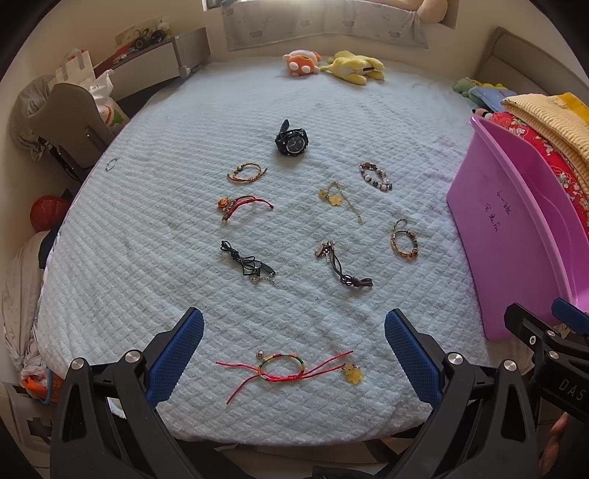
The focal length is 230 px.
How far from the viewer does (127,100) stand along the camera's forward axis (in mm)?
688

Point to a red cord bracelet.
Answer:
[245, 200]

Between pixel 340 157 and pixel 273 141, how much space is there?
15.8 cm

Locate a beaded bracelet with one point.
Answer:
(376, 177)

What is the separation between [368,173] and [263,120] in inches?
12.22

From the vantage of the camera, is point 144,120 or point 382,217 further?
point 144,120

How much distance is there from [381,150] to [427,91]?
66.2 cm

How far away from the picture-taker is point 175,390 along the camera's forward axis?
22.8cm

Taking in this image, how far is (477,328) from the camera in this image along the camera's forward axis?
0.830 feet

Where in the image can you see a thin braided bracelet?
[245, 173]

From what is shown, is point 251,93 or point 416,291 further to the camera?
point 251,93

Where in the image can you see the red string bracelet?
(284,370)

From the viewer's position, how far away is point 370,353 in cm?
25.7

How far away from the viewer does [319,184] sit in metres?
0.393

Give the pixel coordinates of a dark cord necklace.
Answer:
[247,264]

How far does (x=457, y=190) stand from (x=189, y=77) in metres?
1.201

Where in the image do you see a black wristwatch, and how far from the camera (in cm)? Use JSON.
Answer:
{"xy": [291, 142], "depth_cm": 42.4}

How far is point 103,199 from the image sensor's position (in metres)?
0.414

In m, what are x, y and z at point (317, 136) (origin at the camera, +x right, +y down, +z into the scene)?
(0.053, -0.255, 0.479)

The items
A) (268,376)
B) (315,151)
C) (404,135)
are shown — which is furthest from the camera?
(404,135)

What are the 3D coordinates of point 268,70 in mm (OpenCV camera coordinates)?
(-115, -758, 756)

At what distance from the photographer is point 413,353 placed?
0.080m

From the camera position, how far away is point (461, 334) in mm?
254
